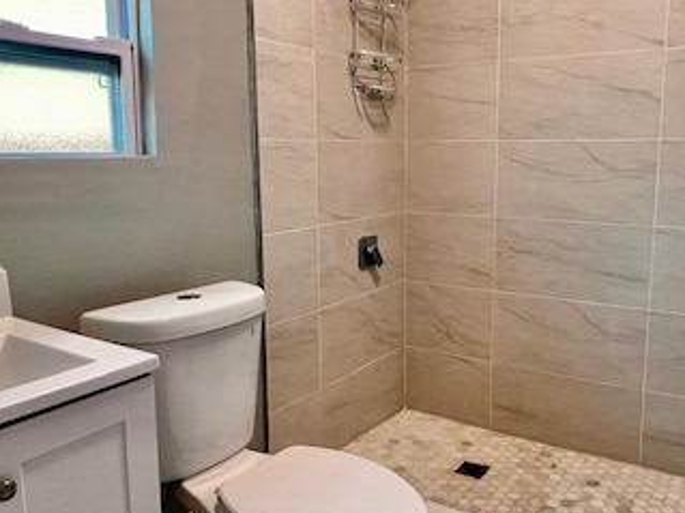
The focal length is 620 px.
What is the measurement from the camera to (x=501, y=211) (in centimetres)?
230

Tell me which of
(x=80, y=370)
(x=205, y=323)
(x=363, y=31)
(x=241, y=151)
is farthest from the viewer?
(x=363, y=31)

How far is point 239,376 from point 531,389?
1296 millimetres

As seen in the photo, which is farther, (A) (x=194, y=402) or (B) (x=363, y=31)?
(B) (x=363, y=31)

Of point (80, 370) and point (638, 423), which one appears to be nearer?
point (80, 370)

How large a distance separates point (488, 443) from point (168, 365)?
4.82ft

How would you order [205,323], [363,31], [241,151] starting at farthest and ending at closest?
[363,31]
[241,151]
[205,323]

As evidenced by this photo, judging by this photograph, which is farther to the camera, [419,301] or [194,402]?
[419,301]

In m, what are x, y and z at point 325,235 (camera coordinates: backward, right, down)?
(-2.13, -0.05, -0.08)

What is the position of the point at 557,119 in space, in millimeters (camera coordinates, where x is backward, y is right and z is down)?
(-2125, 764, -488)

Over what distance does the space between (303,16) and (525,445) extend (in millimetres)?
1746

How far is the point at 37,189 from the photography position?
140 centimetres

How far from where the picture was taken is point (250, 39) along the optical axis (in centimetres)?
179

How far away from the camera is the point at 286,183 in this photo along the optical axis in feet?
6.42

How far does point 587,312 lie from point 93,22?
1.79 metres

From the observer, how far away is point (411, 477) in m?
2.16

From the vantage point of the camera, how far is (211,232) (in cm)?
176

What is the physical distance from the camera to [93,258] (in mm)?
1506

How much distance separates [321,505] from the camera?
1.30 metres

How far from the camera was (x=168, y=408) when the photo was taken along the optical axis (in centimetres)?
140

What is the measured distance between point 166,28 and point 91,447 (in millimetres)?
1044

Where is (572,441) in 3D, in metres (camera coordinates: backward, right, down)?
(-2.28, 0.87, 0.69)

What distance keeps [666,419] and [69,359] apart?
1.89m
